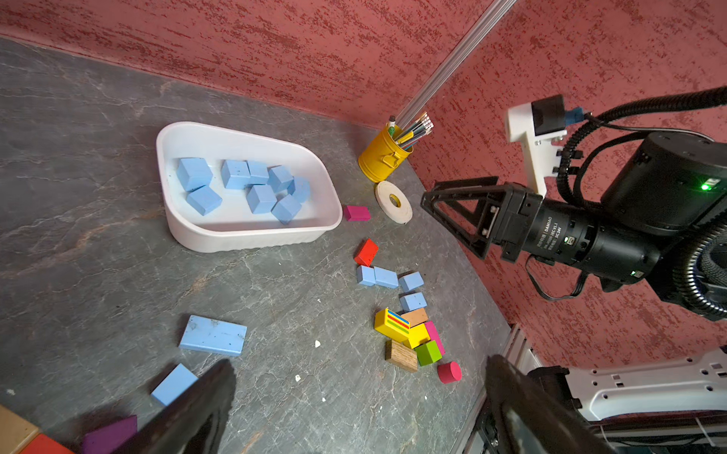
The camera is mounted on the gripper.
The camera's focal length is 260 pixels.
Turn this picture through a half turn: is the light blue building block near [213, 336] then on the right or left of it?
right
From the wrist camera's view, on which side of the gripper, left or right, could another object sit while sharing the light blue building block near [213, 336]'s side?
left
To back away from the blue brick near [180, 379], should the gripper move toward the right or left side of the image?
right
